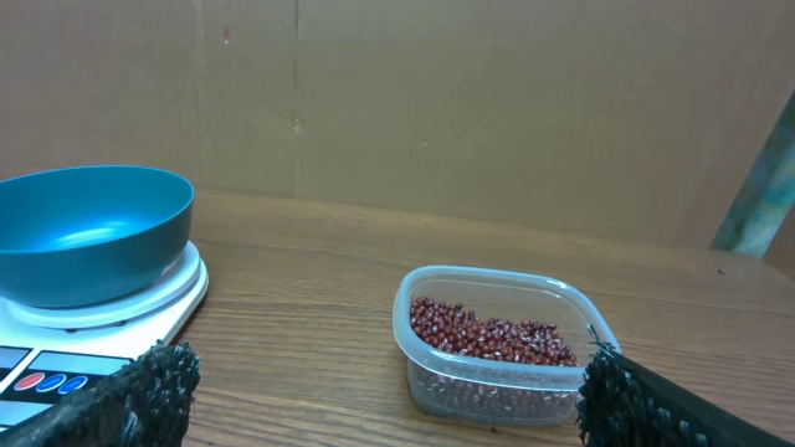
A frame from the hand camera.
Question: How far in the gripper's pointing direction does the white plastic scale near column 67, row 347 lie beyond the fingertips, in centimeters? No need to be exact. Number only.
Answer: 15

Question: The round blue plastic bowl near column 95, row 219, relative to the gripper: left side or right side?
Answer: left

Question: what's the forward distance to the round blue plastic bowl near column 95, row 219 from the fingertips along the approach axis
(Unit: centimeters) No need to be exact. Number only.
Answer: 29

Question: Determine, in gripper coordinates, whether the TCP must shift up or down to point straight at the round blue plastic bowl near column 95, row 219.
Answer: down

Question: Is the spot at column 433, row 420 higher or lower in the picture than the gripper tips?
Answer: lower

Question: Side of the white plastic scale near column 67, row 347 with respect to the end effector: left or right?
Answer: left

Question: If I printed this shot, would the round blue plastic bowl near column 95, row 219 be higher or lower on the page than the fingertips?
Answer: higher

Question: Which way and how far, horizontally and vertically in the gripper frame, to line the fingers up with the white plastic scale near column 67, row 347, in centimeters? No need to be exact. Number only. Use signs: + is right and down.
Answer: [-24, 13]

